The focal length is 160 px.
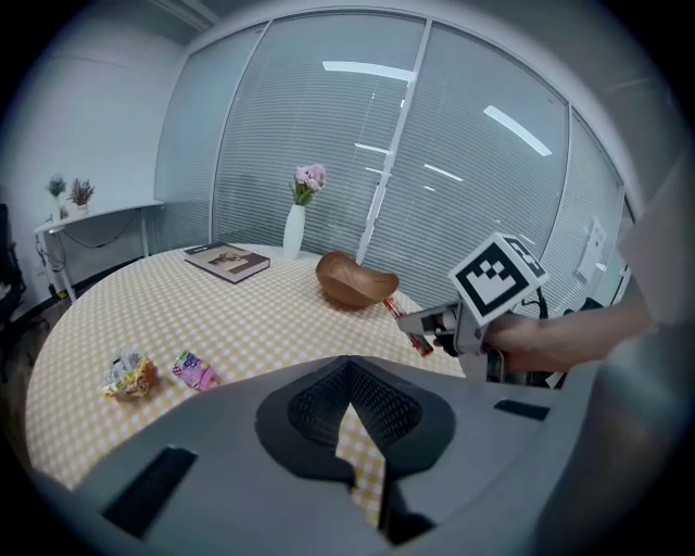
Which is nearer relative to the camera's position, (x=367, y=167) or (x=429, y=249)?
(x=367, y=167)

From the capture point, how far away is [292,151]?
2.370ft

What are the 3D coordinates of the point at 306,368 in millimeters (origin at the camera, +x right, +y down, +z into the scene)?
(-23, 51, 85)

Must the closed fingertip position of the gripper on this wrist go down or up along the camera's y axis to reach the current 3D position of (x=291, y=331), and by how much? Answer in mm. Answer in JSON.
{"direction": "down", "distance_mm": 51}

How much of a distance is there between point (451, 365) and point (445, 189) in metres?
0.77

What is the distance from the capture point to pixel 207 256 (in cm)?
40.0

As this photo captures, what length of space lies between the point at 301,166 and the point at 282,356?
88.8 centimetres

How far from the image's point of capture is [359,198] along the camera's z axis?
77.0 centimetres

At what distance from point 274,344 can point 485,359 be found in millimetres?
304

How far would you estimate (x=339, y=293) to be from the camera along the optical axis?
1.202 feet

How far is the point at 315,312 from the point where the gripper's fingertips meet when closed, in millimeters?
283

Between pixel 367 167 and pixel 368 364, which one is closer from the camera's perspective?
pixel 368 364

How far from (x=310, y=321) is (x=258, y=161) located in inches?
38.47

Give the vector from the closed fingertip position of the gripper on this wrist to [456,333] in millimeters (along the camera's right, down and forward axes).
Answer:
(105, 5, 38)

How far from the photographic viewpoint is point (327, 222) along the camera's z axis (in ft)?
2.76

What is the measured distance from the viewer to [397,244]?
81.7 centimetres

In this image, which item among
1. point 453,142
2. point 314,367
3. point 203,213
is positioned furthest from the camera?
point 203,213

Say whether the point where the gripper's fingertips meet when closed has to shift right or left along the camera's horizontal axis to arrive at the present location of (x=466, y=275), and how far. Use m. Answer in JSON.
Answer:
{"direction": "right", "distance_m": 0.109}

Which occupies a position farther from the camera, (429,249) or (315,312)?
(429,249)

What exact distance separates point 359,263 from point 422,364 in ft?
2.08

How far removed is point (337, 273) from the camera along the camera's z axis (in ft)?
1.74

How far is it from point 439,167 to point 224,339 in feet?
3.29

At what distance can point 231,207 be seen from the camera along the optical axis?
0.89 m

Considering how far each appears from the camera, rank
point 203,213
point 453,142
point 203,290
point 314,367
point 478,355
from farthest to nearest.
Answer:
point 203,213 > point 453,142 > point 203,290 > point 478,355 > point 314,367

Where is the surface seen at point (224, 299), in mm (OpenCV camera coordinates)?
(-279, 47, 318)

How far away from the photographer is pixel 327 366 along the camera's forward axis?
9.1 cm

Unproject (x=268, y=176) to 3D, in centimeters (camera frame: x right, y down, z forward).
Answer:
(-44.7, -57.9, 78.8)
